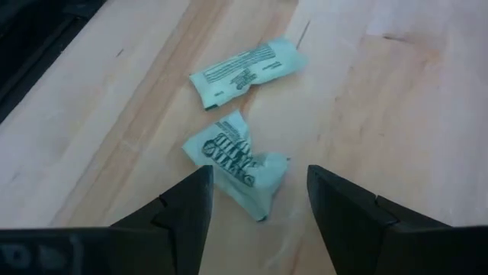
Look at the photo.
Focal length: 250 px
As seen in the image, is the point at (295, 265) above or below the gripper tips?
Below.
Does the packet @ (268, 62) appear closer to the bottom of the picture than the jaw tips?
No.
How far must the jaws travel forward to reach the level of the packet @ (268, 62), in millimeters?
52 millimeters forward.
